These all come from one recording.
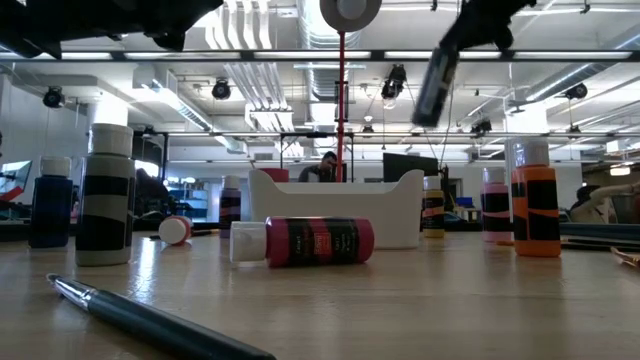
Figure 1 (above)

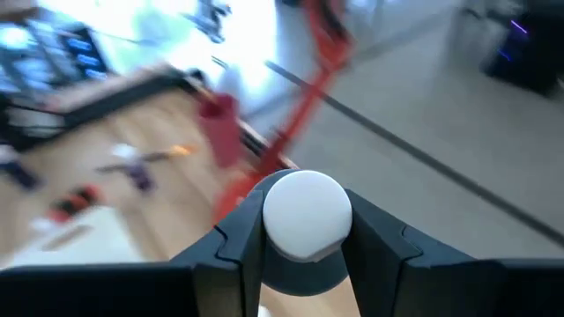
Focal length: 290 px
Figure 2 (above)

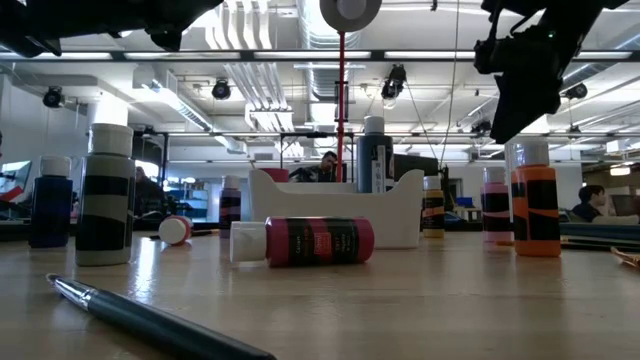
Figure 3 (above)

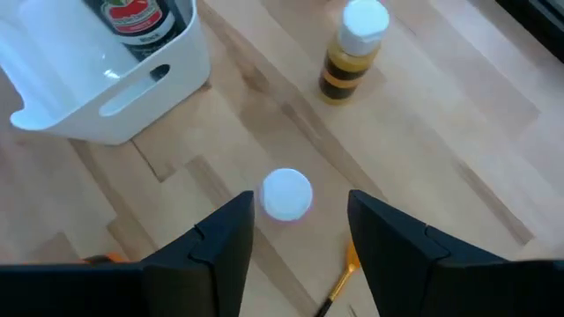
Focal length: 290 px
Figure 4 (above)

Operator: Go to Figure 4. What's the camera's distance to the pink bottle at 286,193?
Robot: 15 cm
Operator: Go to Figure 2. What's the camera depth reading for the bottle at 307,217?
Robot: 8 cm
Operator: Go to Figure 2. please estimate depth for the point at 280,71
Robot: 238 cm
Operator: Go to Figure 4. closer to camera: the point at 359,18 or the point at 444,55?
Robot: The point at 359,18
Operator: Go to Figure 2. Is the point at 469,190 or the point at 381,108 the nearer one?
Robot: The point at 469,190
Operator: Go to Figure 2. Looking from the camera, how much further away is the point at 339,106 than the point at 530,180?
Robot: 51 cm
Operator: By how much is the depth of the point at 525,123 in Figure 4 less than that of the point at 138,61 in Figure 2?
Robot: 234 cm
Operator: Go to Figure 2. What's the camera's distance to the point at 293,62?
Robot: 246 cm
